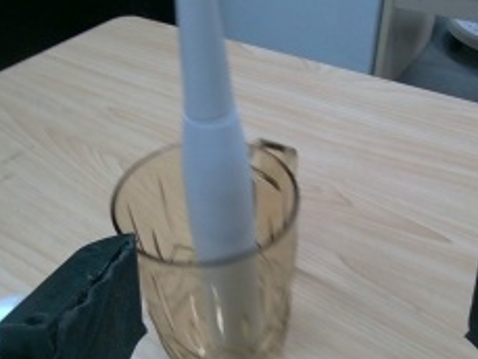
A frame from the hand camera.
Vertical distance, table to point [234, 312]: 6.3 centimetres
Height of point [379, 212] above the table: 0.0 centimetres
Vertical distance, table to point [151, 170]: 9.5 centimetres
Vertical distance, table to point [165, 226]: 7.0 centimetres
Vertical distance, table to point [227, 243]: 10.1 centimetres
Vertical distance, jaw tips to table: 13.8 centimetres
